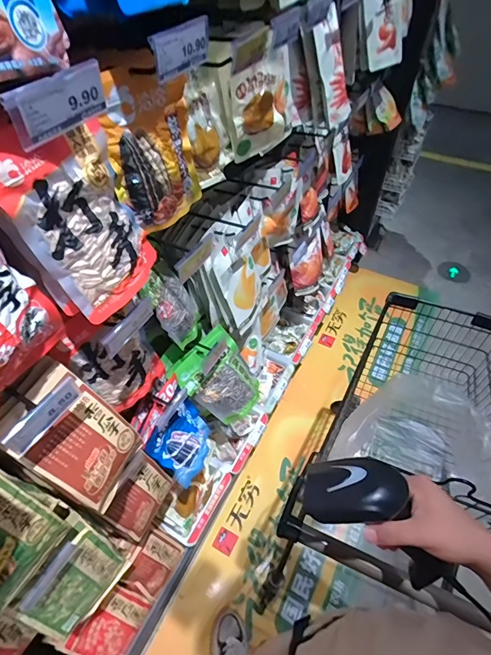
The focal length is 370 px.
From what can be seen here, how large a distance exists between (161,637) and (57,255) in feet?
4.18

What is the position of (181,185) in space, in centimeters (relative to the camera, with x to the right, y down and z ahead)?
(-10.9, -24.3, 62.7)

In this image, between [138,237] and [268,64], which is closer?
[138,237]

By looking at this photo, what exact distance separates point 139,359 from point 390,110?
1.41 m

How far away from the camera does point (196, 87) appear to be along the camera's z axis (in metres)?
0.64

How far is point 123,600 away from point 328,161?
148.5 centimetres

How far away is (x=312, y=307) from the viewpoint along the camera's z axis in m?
1.73

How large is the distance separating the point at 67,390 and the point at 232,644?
1.06 meters

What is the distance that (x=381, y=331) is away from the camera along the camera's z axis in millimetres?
1195

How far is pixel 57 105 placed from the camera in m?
0.33

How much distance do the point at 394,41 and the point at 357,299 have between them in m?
1.14

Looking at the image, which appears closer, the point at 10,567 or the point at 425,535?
the point at 425,535

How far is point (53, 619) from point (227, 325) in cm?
67.7

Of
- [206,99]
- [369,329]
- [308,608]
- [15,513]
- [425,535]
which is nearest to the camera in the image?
[425,535]

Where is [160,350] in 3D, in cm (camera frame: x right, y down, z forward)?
(-22.6, 6.2, 97.3)

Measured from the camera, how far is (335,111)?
3.150ft

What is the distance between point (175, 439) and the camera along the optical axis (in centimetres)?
86.2

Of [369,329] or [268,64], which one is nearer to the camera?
[268,64]

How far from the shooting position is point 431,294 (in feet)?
7.05

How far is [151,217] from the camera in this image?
60.9 cm

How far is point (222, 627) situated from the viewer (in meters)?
1.11

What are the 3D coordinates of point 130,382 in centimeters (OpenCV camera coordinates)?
(-22.0, 10.5, 70.3)

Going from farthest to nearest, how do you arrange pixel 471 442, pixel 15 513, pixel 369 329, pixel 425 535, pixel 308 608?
pixel 369 329, pixel 308 608, pixel 471 442, pixel 15 513, pixel 425 535
